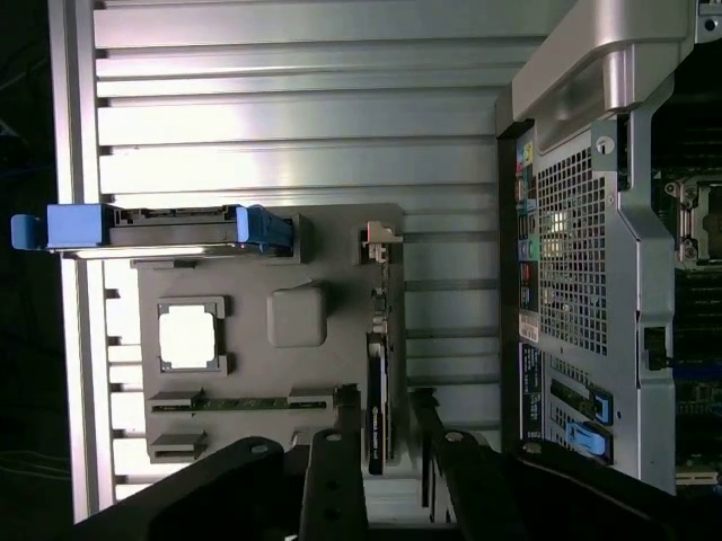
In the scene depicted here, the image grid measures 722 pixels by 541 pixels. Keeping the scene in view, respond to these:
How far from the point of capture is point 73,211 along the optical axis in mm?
208

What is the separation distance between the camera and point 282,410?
13.41 inches

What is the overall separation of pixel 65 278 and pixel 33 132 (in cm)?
113.1

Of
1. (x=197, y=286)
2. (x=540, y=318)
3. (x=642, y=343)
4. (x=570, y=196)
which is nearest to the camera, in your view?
(x=642, y=343)

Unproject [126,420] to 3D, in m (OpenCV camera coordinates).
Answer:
(-0.199, 0.124, 0.377)

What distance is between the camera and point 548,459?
0.100 meters

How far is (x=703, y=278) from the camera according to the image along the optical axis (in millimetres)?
344

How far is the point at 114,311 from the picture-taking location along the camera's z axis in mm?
374

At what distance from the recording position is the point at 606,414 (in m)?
0.222

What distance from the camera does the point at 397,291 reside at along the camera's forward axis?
0.361 meters

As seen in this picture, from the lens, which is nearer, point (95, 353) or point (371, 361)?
point (371, 361)

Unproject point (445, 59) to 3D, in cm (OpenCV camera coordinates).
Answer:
(6.9, -17.6, 35.9)

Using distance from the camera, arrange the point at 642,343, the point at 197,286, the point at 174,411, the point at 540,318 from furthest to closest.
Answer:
the point at 197,286 → the point at 174,411 → the point at 540,318 → the point at 642,343

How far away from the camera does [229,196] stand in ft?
1.209

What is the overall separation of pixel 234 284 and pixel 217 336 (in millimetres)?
44

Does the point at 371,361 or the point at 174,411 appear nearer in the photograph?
the point at 371,361

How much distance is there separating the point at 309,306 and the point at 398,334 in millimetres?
154

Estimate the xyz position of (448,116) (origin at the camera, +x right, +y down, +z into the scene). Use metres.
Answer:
(0.072, -0.130, 0.361)

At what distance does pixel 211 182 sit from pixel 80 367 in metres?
0.193

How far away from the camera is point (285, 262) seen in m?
0.327

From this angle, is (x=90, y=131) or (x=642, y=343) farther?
(x=90, y=131)

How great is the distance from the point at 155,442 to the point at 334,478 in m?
0.320

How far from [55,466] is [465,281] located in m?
1.391
